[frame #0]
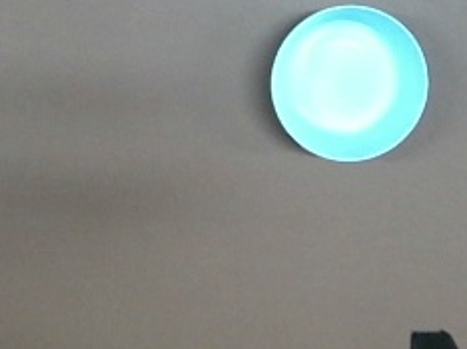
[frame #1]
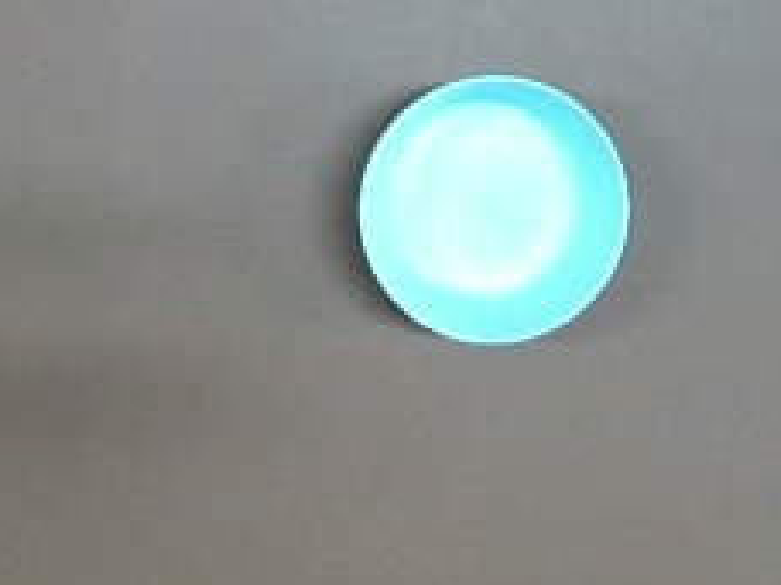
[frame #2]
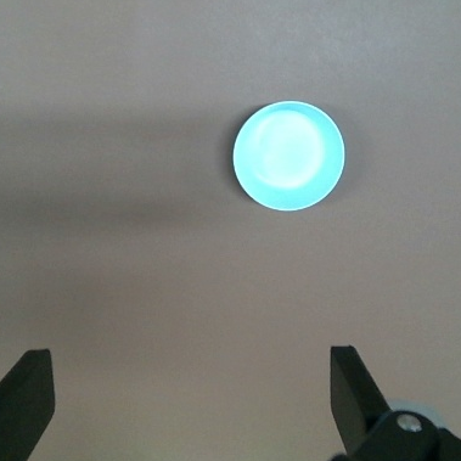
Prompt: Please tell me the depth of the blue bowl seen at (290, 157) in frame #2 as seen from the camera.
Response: 54.1 cm.

